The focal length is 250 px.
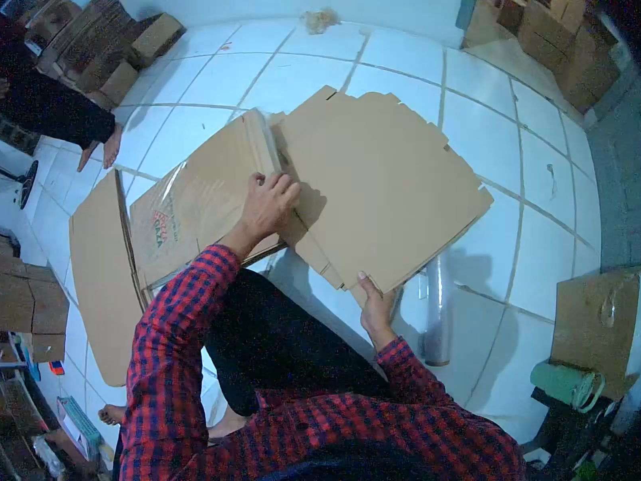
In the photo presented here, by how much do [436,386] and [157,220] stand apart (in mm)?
754

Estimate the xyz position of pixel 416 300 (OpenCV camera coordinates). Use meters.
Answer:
(0.234, 0.143, 0.553)

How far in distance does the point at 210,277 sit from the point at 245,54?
92.3 cm

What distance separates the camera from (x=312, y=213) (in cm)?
50.7

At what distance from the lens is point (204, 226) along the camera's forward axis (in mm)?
504

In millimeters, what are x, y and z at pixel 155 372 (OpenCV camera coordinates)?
(-162, 135, 180)

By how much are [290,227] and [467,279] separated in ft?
1.449

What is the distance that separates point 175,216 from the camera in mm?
542

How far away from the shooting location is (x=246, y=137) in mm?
488

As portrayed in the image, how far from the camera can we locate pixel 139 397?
5.98 inches

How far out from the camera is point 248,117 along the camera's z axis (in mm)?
501

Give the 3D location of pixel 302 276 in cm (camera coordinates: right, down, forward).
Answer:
(-4.2, 8.5, 57.5)

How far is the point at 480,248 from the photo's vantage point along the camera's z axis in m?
0.538

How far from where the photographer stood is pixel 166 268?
530mm

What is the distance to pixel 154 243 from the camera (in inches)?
21.96

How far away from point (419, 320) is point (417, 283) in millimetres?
90
